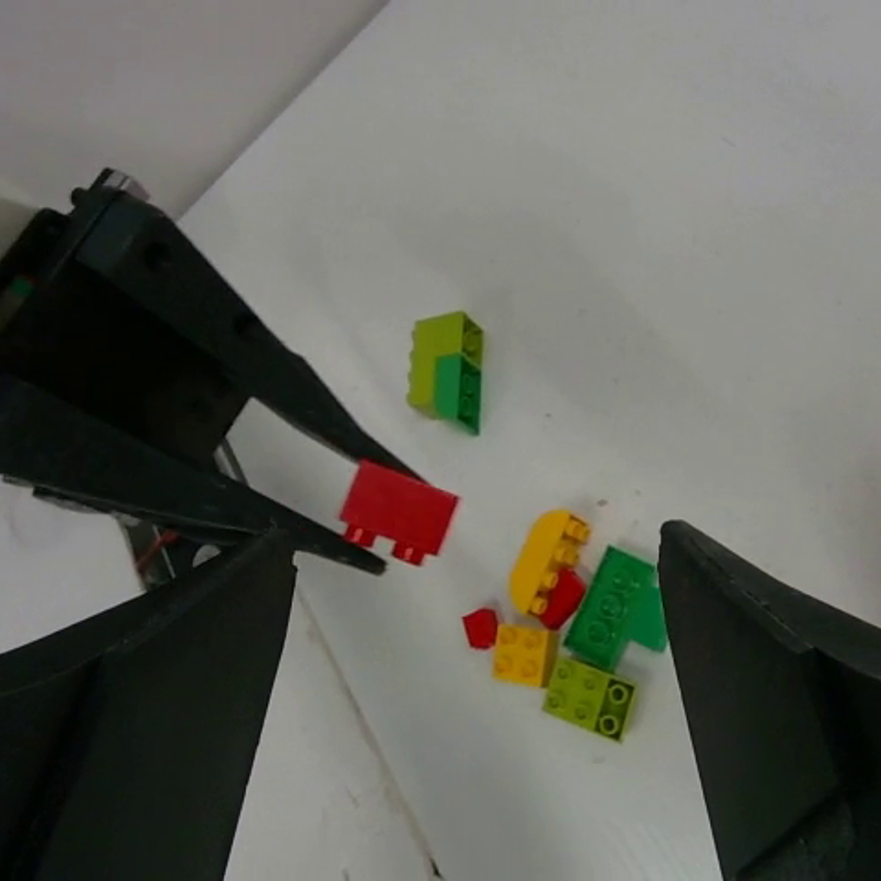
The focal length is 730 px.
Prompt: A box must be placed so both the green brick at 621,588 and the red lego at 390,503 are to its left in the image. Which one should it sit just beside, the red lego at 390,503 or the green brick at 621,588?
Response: the green brick

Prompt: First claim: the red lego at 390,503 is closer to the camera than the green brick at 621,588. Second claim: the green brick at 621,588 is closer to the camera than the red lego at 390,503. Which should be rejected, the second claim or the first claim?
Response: the second claim

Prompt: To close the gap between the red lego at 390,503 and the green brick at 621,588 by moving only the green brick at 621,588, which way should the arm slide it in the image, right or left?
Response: left

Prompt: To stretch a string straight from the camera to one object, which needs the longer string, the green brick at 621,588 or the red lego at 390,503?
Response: the green brick

